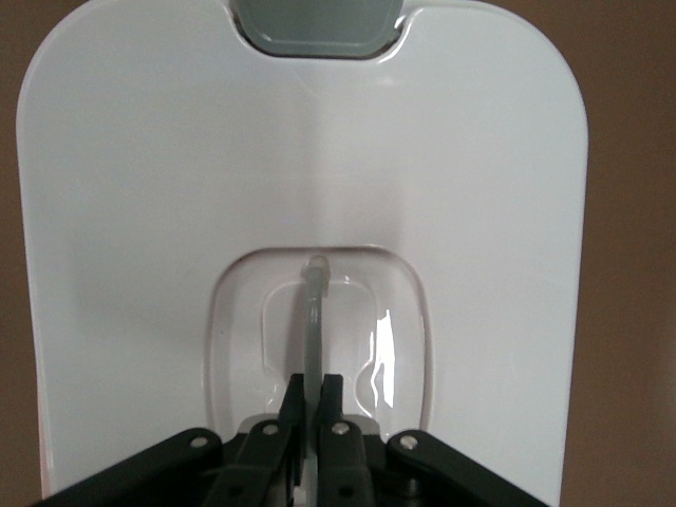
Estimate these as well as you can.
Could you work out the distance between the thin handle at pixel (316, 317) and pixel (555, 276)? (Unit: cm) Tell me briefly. Best guess: 10.2 cm.
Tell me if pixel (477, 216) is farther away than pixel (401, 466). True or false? true
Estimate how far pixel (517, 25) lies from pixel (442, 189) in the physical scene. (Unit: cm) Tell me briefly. Around 6.8 cm.
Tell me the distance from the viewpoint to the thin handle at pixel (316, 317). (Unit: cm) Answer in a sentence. The depth is 17.7 cm.
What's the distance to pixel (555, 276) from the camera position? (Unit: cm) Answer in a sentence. The camera is 17.0 cm from pixel (555, 276).
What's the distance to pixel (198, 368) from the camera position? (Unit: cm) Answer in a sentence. Its depth is about 19.1 cm.
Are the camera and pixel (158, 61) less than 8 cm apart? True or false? false
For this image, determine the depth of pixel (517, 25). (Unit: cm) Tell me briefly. About 15.5 cm from the camera.
